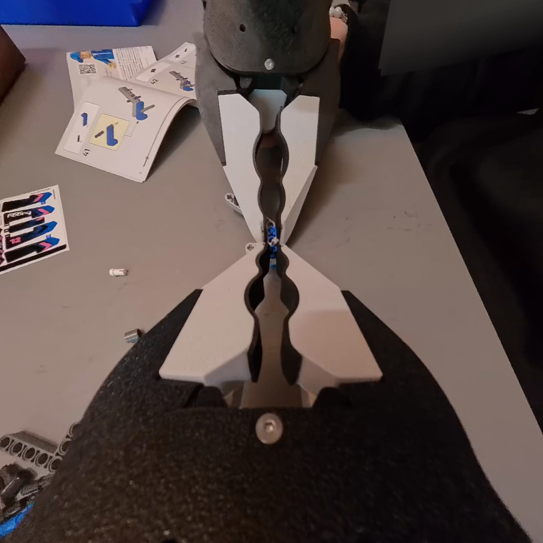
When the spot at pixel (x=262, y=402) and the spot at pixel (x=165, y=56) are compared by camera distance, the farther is the spot at pixel (x=165, y=56).
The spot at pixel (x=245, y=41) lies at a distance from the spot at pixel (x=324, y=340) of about 6.7 in.
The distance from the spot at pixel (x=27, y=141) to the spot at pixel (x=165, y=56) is 8.4 in.
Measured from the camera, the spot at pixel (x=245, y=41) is 5.2 in away.
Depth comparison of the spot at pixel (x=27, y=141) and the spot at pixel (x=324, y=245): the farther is the spot at pixel (x=27, y=141).
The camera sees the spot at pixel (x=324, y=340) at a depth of 3.0 in.
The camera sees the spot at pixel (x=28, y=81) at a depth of 11.1 in.
